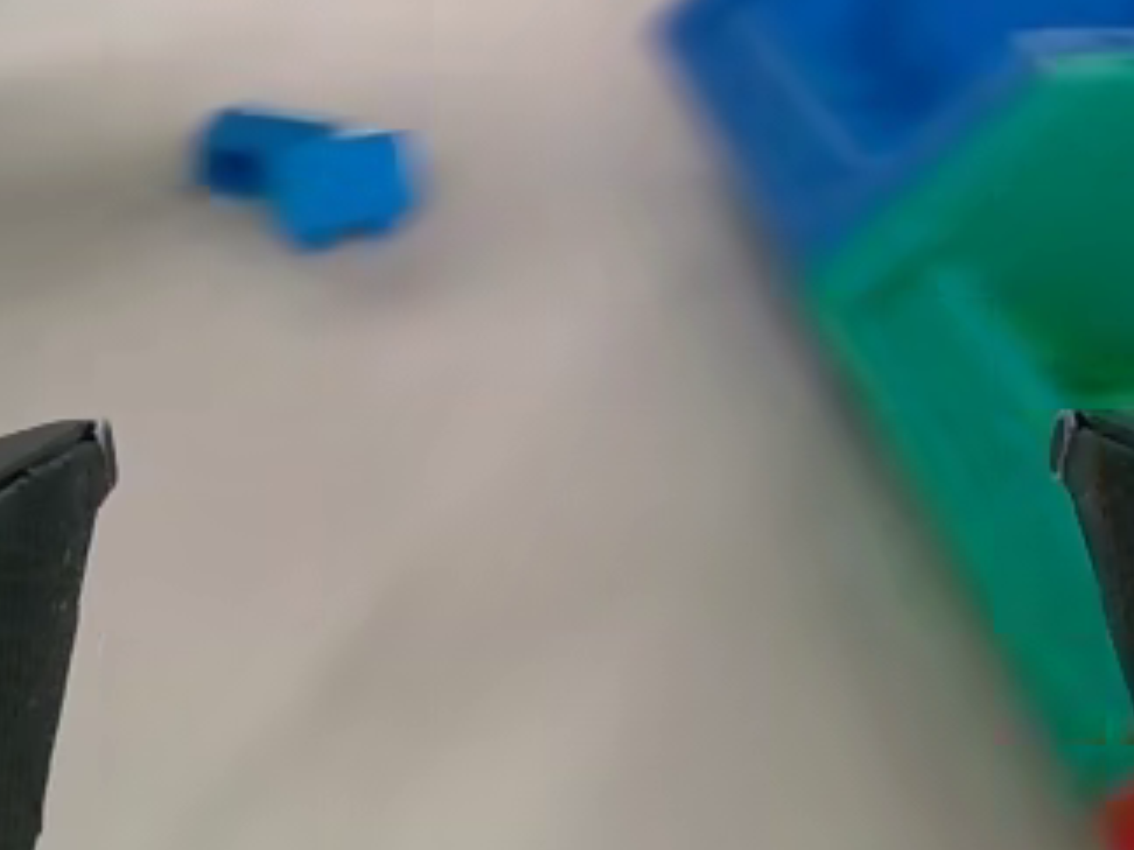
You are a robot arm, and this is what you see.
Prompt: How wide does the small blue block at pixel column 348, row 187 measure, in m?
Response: Approx. 0.03 m

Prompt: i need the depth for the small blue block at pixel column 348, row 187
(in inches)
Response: Approx. 12 in

